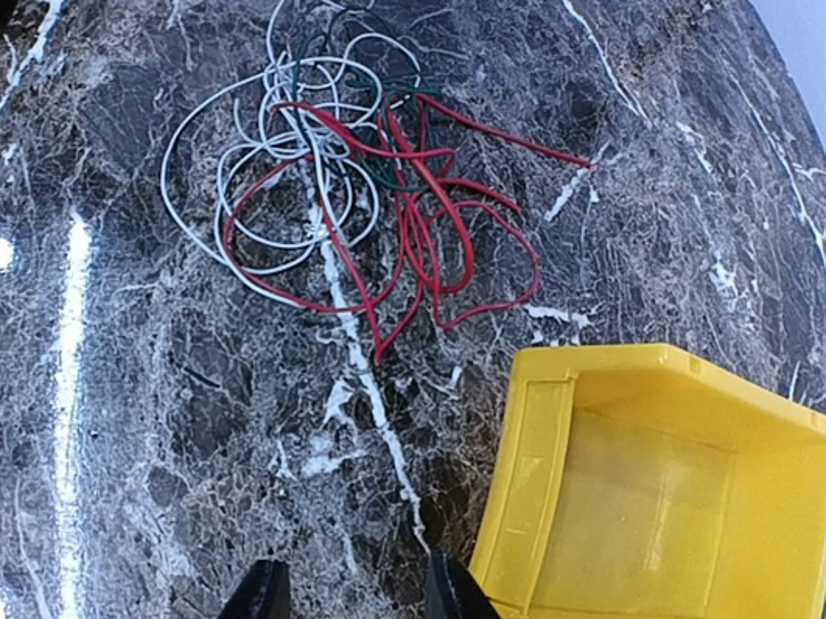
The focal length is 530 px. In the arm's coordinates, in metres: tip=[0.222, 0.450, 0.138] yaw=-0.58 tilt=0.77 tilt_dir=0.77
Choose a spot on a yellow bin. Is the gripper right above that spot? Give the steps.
Yellow bin: at (658, 528)
Going straight down, the gripper lands at: (297, 523)
Gap right in the picture ≈ 0.186 m
Gap up in the picture ≈ -0.018 m
Picture right, in the arm's axes = (cos(yaw), sin(yaw)) = (cos(-0.58), sin(-0.58)) = (0.836, -0.548)
Picture up, in the arm's axes = (-sin(yaw), cos(yaw)) = (0.548, 0.836)
Move = gap right × picture right + gap up × picture up = 0.186 × (0.836, -0.548) + (-0.018) × (0.548, 0.836) = (0.146, -0.117) m
Target = tip + move = (0.222, 0.450) + (0.146, -0.117) = (0.368, 0.333) m
Length of the move = √(0.146² + (-0.117)²) = 0.187 m
Lined up (within 0.02 m)? 0.187 ≥ 0.02, so no
